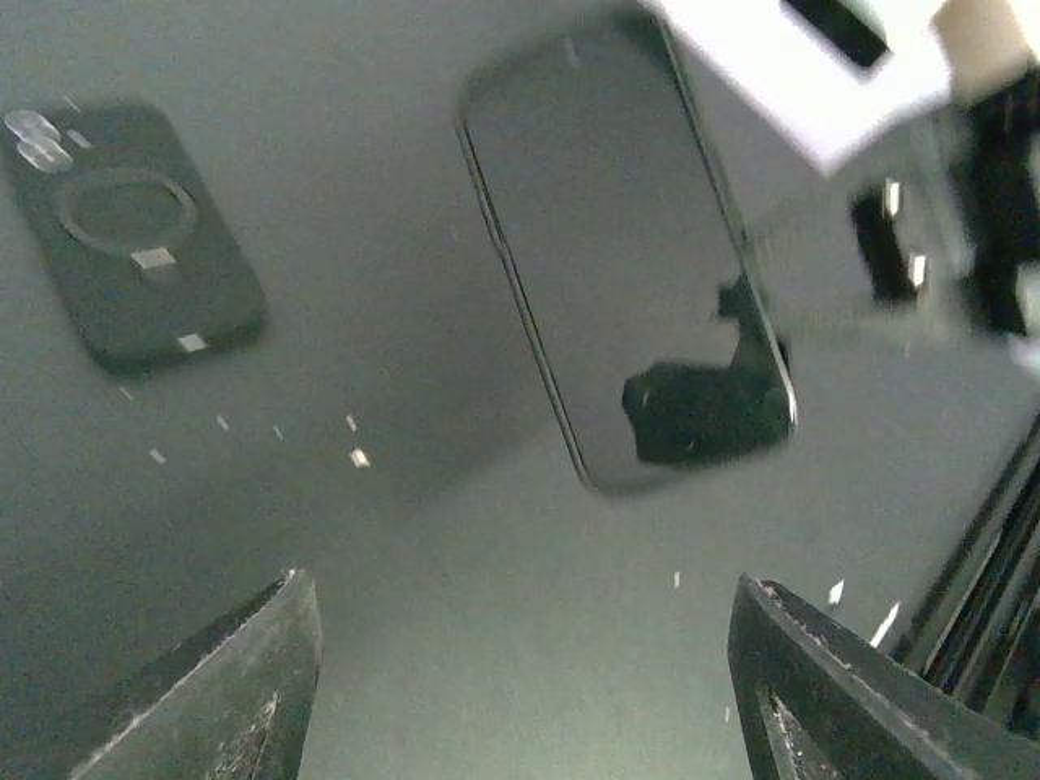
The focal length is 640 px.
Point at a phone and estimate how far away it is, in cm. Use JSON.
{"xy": [156, 283], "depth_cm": 28.6}
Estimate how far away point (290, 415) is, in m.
0.285
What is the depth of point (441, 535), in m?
0.280
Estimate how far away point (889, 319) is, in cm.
19.2
